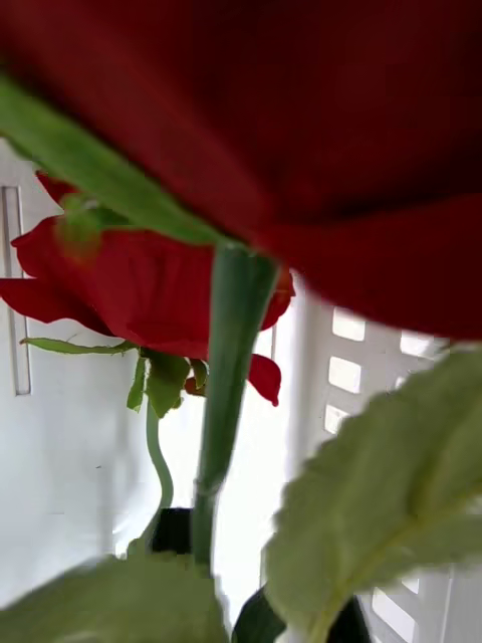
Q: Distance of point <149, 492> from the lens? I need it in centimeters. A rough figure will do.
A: Around 18 centimetres.
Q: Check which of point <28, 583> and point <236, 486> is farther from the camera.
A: Point <236, 486> is the farther one.
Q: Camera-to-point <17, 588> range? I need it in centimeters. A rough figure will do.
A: It's about 16 centimetres away.
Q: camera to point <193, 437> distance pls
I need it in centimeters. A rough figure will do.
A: 18 centimetres or so.
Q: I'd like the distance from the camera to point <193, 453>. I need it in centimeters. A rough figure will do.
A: 19 centimetres from the camera.
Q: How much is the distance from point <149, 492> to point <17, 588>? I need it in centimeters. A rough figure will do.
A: That's roughly 6 centimetres.
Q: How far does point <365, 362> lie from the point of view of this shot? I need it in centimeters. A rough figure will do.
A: Depth: 19 centimetres.
